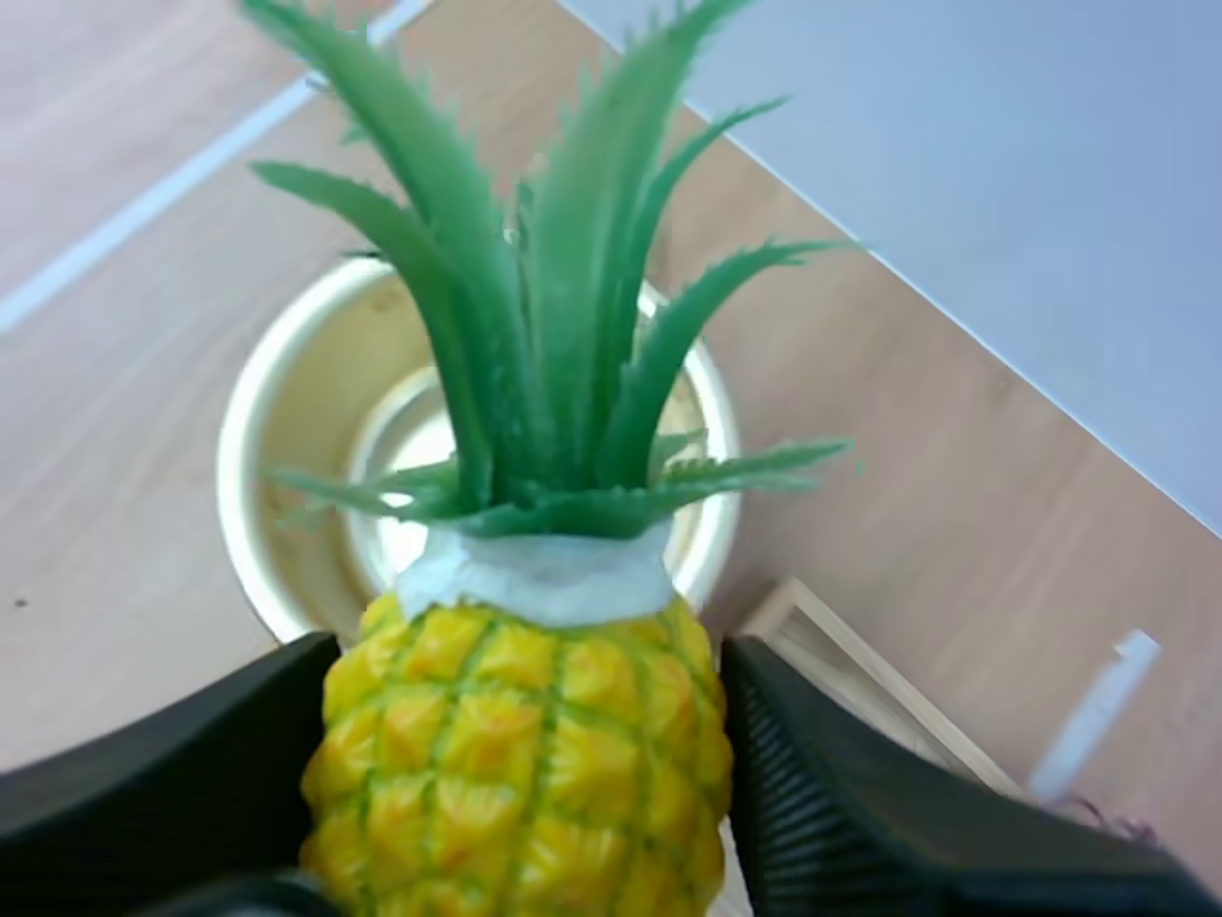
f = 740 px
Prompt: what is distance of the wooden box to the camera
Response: 28.8 cm

